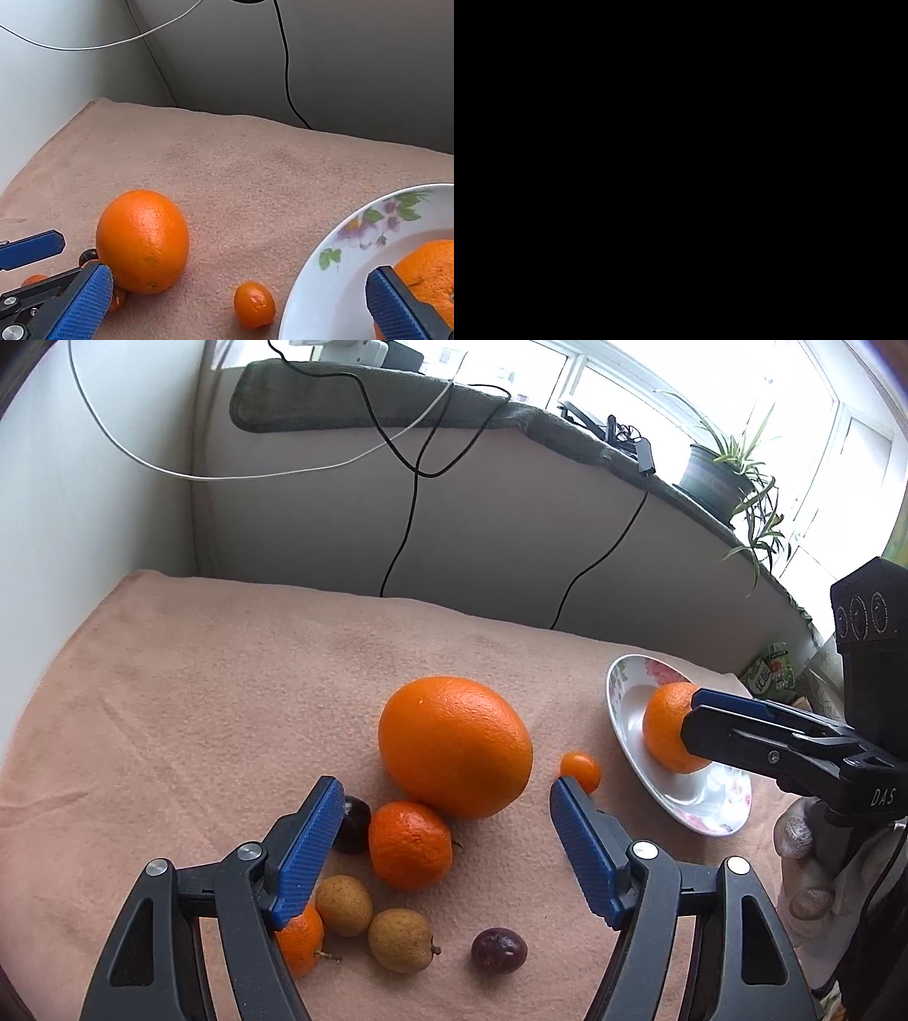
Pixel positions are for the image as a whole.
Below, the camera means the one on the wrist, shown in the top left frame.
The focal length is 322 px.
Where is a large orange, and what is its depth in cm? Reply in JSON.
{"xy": [142, 239], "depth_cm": 18.4}
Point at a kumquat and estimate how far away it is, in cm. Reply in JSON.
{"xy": [255, 304], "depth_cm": 17.2}
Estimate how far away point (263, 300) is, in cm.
17.4
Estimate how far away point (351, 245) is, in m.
0.17
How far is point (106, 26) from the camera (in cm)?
44.1
